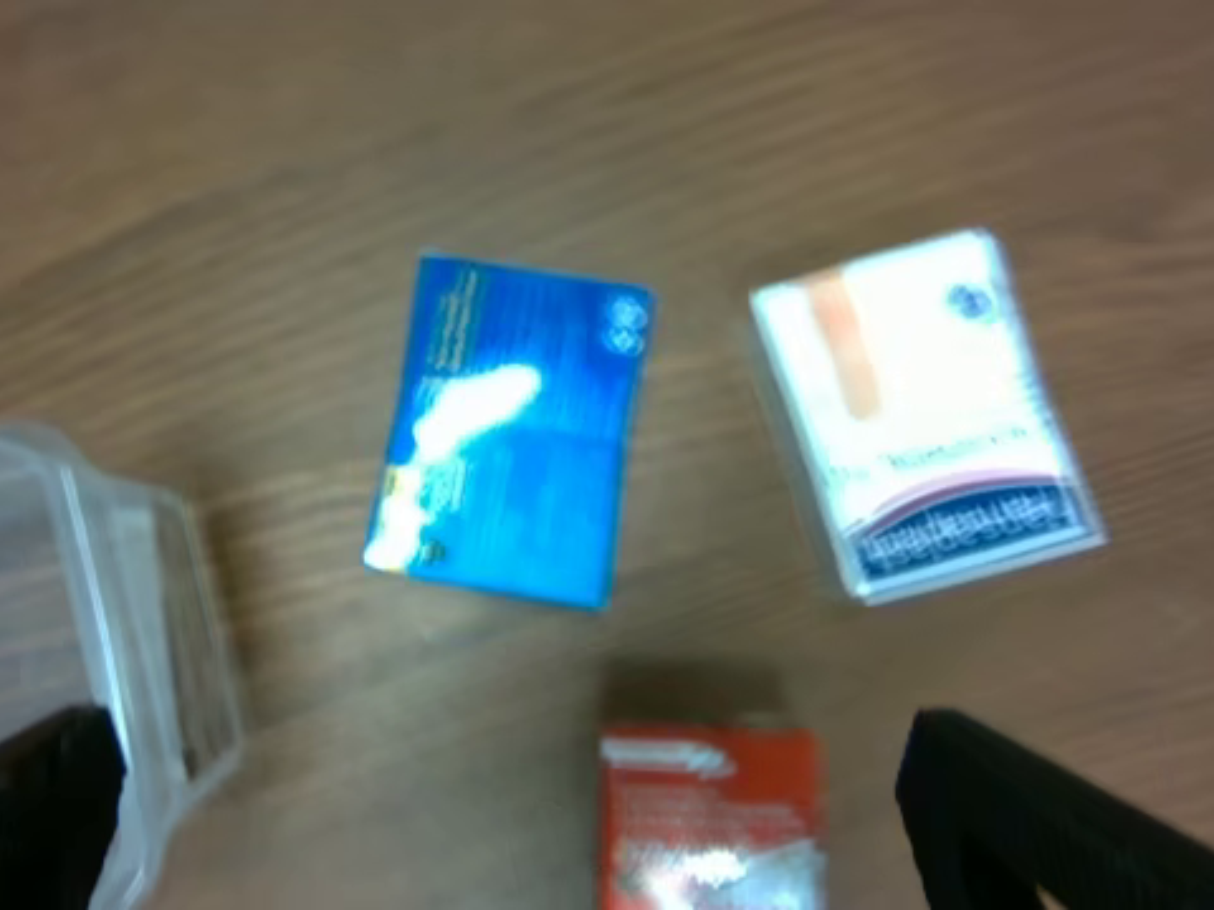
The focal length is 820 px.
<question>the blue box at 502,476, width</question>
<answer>78 mm</answer>
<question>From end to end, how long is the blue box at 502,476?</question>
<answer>111 mm</answer>
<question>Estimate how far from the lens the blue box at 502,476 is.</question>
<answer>278 mm</answer>
